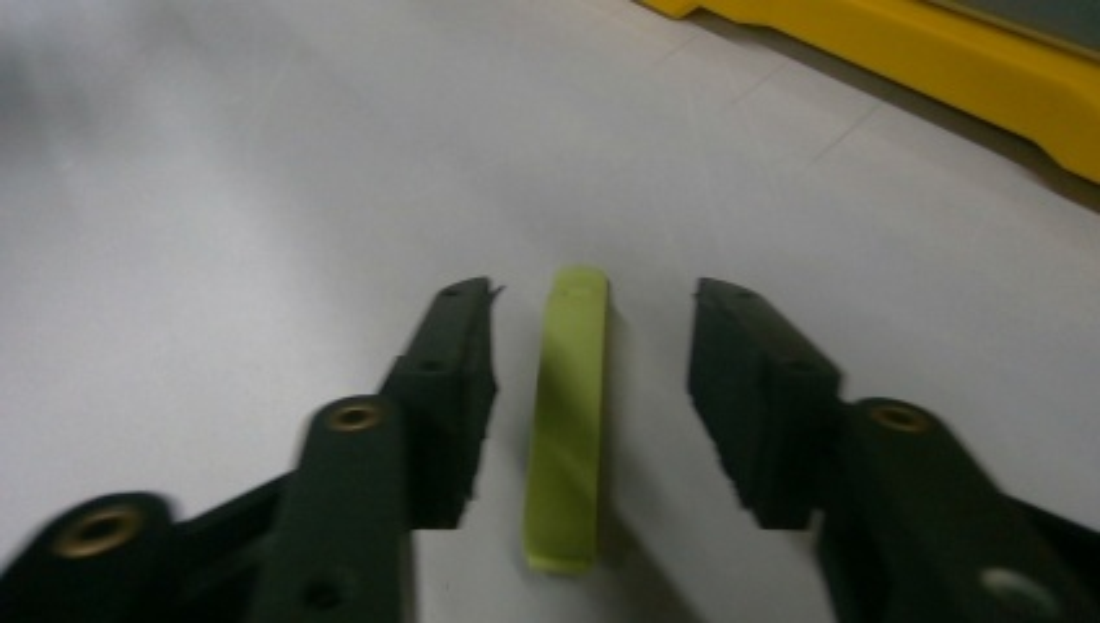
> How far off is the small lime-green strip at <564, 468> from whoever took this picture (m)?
Its depth is about 0.107m.
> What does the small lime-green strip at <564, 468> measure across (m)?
That'd be about 0.013m.
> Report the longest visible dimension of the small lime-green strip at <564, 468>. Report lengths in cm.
Somewhere around 6.5cm.
